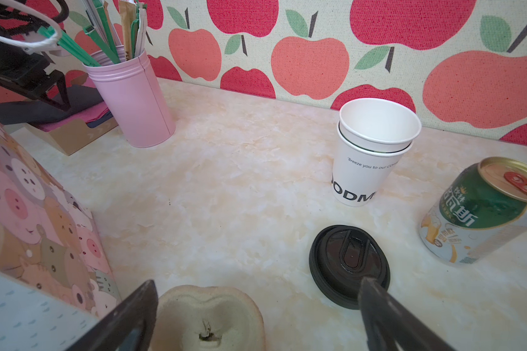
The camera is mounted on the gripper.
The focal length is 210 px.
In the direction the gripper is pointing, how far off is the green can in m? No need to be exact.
0.09 meters
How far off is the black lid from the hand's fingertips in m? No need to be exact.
0.19 meters
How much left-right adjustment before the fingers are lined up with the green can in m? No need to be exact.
right 0.22 meters
